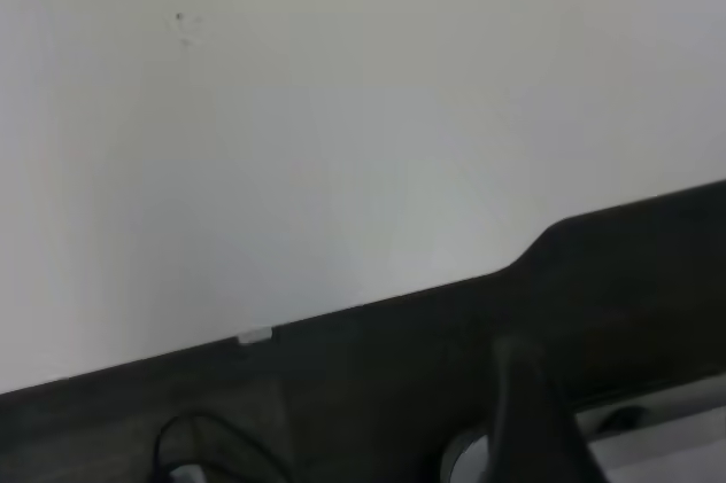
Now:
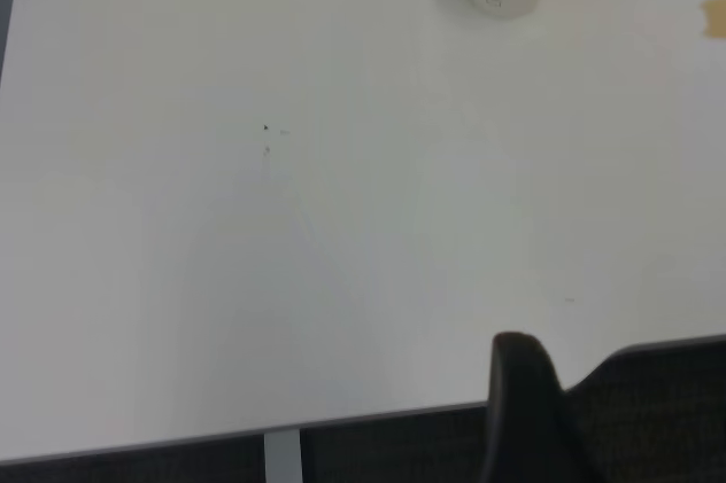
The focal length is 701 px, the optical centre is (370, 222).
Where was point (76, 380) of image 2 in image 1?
[40, 314]
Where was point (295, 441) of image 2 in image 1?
hidden
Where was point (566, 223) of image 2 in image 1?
[504, 97]
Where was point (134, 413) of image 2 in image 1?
[106, 338]
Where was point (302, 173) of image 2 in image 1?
[227, 68]
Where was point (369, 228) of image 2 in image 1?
[307, 125]
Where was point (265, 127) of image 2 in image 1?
[178, 16]
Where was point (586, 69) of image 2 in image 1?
out of view
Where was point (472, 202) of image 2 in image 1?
[409, 84]
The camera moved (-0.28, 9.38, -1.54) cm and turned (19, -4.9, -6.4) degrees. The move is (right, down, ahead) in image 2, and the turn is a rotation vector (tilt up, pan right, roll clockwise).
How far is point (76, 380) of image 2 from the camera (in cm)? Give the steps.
Match in image 1: (40, 314)
Lens distortion: small
Without the rotation = (40, 314) rotated by (-19, 4.9, 6.4) degrees = (62, 523)
Disparity in y = 523 - 380 = 143 px
Pixels from centre = 523 - 222 = 301 px
Depth = (focal length × move down - pixels from centre × move ahead) / disparity = (701 × 9.38 - 301 × (-1.54)) / 143 = (6575.38 - (-463.54)) / 143 = 7038.92 / 143 = 49.2 cm
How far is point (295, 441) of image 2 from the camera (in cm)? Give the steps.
Match in image 1: hidden, so can't triangulate
Depth by eye ≈ 141.7 cm
